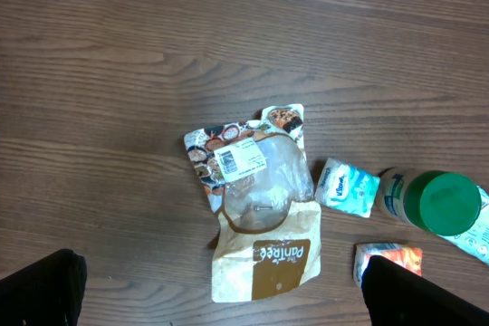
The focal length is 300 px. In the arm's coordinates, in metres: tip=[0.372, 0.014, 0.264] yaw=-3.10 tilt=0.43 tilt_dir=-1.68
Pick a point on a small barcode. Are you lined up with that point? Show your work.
Small barcode: at (230, 167)
Where the gripper would land: (207, 186)
Gap right in the image ≈ 0.024 m
Gap up in the image ≈ 0.023 m
Image right, in the arm's axes = (cos(yaw), sin(yaw)) = (cos(-3.10), sin(-3.10)) = (-0.999, -0.042)
Image up, in the arm's axes = (-sin(yaw), cos(yaw)) = (0.042, -0.999)
Move = gap right × image right + gap up × image up = 0.024 × (-0.999, -0.042) + 0.023 × (0.042, -0.999) = (-0.023, -0.024) m
New position = tip + move = (0.372, 0.014) + (-0.023, -0.024) = (0.349, -0.010) m
Length of the move = √((-0.023)² + (-0.024)²) = 0.033 m
Lined up (within 0.02 m)? 0.033 ≥ 0.02, so no
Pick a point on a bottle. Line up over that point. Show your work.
Bottle: at (431, 198)
Where the gripper would land: (207, 186)
Gap right in the image ≈ 0.224 m
Gap up in the image ≈ -0.007 m
Image right, in the arm's axes = (cos(yaw), sin(yaw)) = (cos(-3.10), sin(-3.10)) = (-0.999, -0.042)
Image up, in the arm's axes = (-sin(yaw), cos(yaw)) = (0.042, -0.999)
Move = gap right × image right + gap up × image up = 0.224 × (-0.999, -0.042) + (-0.007) × (0.042, -0.999) = (-0.224, -0.002) m
New position = tip + move = (0.372, 0.014) + (-0.224, -0.002) = (0.148, 0.012) m
Length of the move = √((-0.224)² + (-0.002)²) = 0.224 m
Lined up already (within 0.02 m)? 0.224 ≥ 0.02, so no
